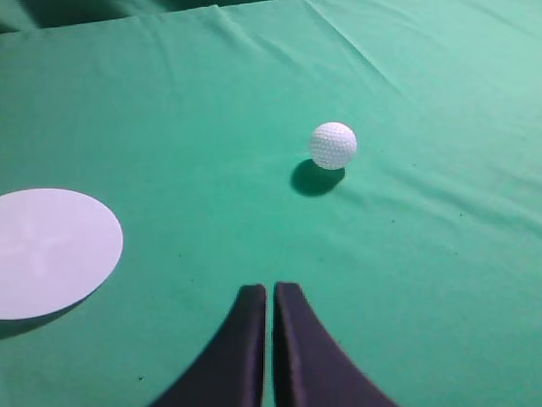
(1) Camera distance of the point at (13,162)?
Solution: 41.2 cm
(2) Camera distance of the point at (473,46)?
Solution: 58.2 cm
(3) Camera distance of the point at (226,258)?
Solution: 33.8 cm
(4) Camera distance of the point at (423,345)?
Solution: 29.1 cm
(5) Camera distance of the point at (443,231)?
Solution: 35.9 cm
